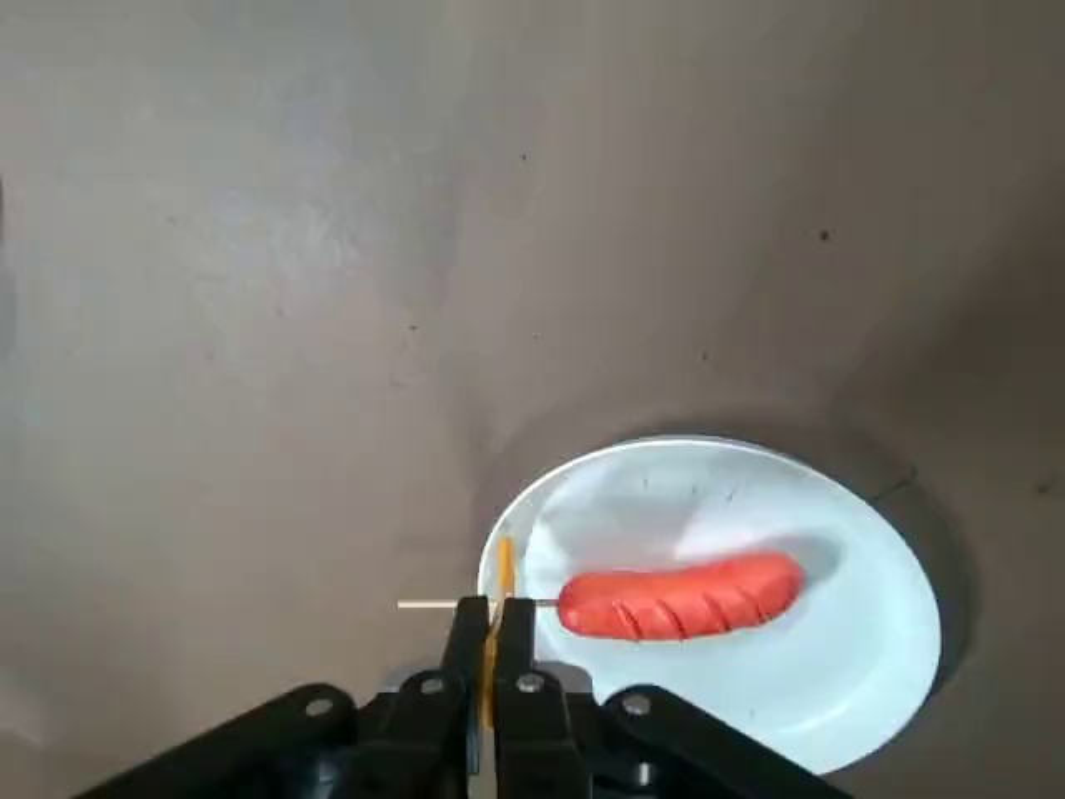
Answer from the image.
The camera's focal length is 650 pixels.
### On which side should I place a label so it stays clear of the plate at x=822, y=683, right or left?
left

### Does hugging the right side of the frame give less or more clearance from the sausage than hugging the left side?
less

